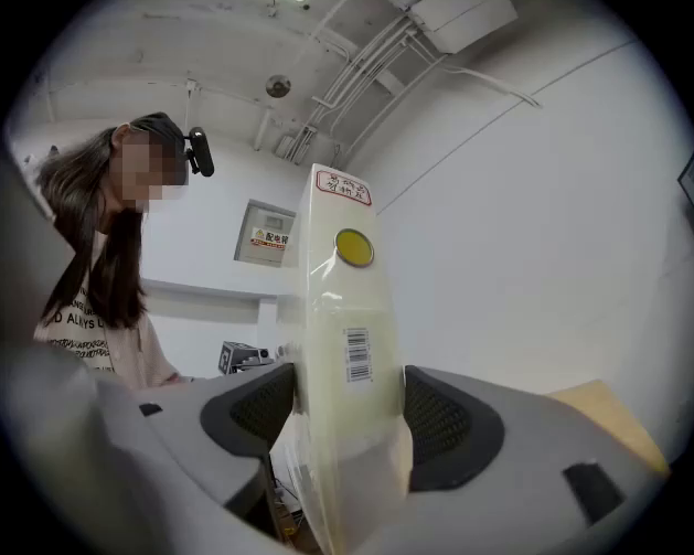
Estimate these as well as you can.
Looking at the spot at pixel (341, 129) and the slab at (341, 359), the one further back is the spot at pixel (341, 129).
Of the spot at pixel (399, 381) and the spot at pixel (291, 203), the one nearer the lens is the spot at pixel (399, 381).
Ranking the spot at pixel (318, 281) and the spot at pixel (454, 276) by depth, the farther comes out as the spot at pixel (454, 276).
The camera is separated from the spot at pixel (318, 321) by 8.9 cm.
